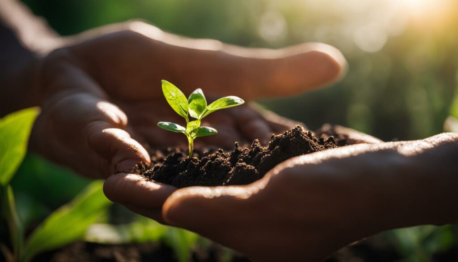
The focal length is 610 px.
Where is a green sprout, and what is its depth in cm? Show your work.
Position in the image: (193, 111)
Edge pixels: (157, 123), (242, 104)
Size in the image = √((242 - 157)² + (123 - 104)²) = 87 px
Physical size ≈ 5.1 cm
Depth = focal length × physical size / size in the image = 610 × 5.1 / 87 = 35.8 cm
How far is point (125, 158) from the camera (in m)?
0.353
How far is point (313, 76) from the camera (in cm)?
52.5
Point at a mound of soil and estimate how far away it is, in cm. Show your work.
Position in the image: (232, 161)
Edge pixels: (132, 171), (341, 142)
Size in the image = √((341 - 132)² + (171 - 142)²) = 211 px
Physical size ≈ 11.8 cm
Depth = focal length × physical size / size in the image = 610 × 11.8 / 211 = 34.1 cm
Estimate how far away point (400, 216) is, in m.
0.294
